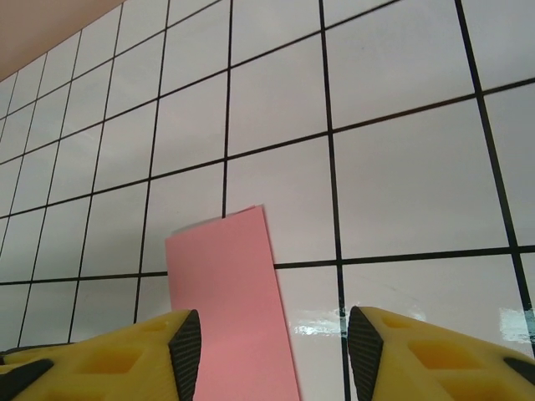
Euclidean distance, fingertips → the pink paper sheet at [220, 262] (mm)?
188 mm

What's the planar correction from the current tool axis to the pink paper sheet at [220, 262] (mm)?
42 mm to the left, 95 mm down

